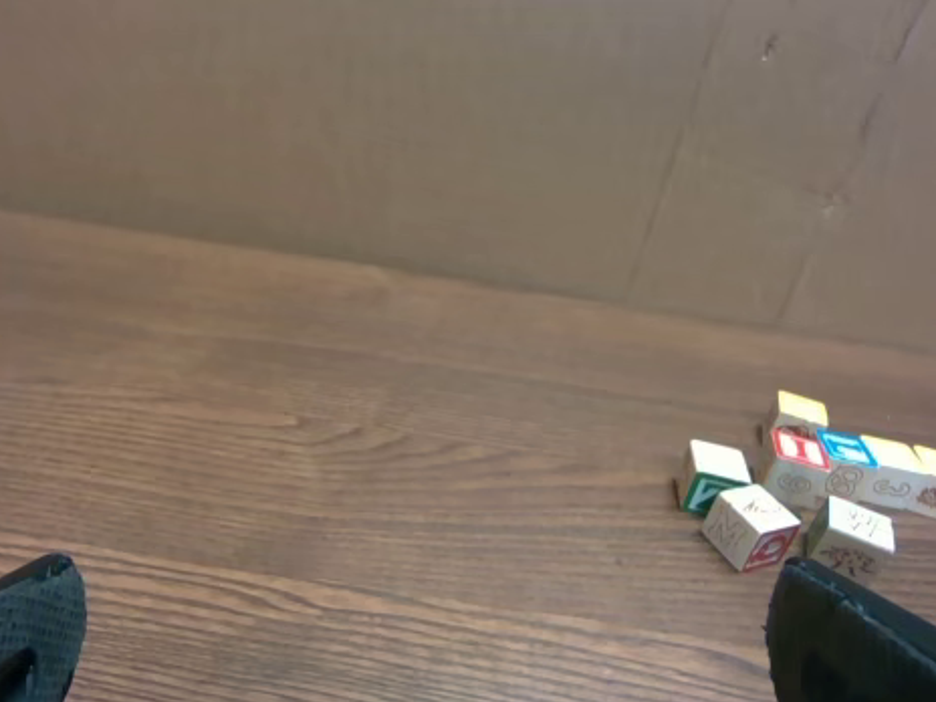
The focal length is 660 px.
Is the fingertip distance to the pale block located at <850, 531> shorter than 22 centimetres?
No.
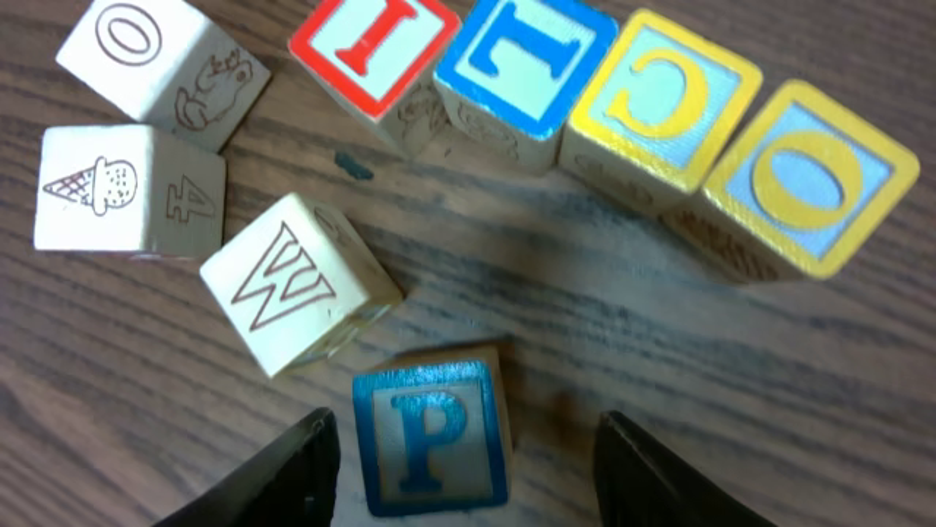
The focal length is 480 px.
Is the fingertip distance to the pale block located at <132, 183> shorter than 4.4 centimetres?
No.
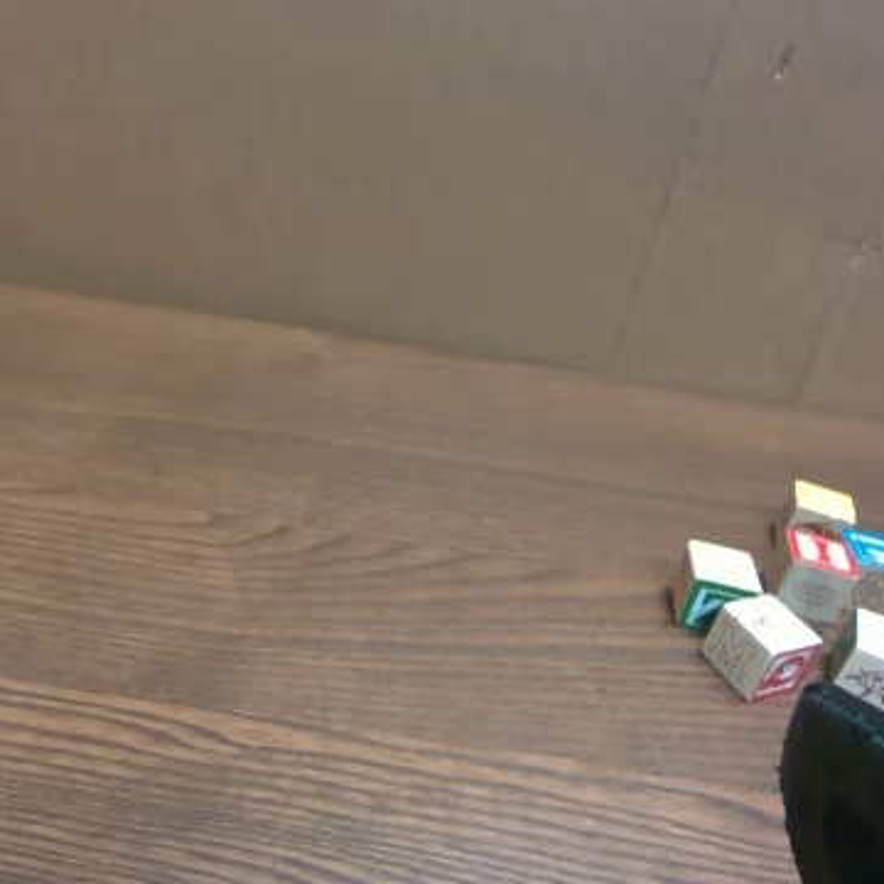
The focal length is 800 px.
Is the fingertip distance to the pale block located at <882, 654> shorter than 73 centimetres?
Yes.
